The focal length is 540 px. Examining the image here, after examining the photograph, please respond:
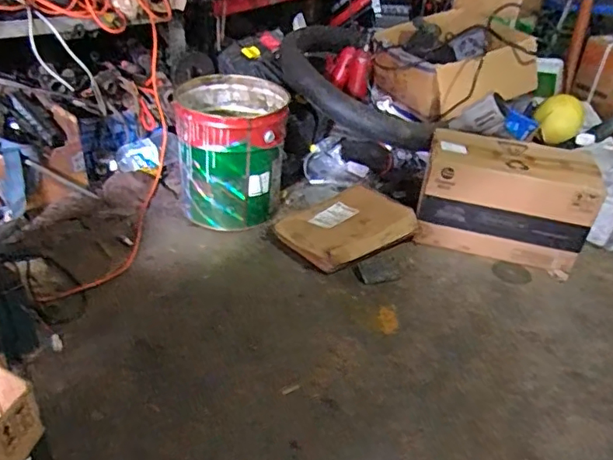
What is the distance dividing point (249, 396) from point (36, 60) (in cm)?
115.1

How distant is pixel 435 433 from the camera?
3.162ft

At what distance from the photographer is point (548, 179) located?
1.301 m

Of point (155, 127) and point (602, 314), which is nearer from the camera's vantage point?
point (602, 314)

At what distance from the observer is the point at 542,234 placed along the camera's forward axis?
135.0 cm

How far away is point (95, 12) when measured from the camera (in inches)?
55.56

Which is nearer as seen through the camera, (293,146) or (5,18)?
(5,18)

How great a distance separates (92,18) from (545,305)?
1339 mm

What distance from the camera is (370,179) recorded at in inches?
66.75

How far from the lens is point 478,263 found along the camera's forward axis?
138.0 centimetres

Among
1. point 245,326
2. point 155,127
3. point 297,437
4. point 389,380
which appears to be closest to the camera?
point 297,437

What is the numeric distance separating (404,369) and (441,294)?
0.254 m

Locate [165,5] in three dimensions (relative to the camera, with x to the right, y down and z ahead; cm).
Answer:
(-42.1, -66.8, 159.7)

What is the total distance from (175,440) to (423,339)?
0.541m

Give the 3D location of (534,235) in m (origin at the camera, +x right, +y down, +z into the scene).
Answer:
(0.560, 0.012, 1.354)

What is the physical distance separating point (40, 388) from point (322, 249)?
667 mm

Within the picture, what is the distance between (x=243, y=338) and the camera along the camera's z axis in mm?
1136

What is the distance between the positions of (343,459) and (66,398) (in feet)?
1.621

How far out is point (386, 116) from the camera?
5.359 feet

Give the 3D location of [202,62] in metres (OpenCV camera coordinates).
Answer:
(-0.348, -0.559, 1.795)

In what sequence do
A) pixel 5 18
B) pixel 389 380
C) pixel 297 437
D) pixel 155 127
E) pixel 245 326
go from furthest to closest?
pixel 155 127, pixel 5 18, pixel 245 326, pixel 389 380, pixel 297 437

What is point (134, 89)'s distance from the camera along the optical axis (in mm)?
1712

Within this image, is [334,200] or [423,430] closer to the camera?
[423,430]
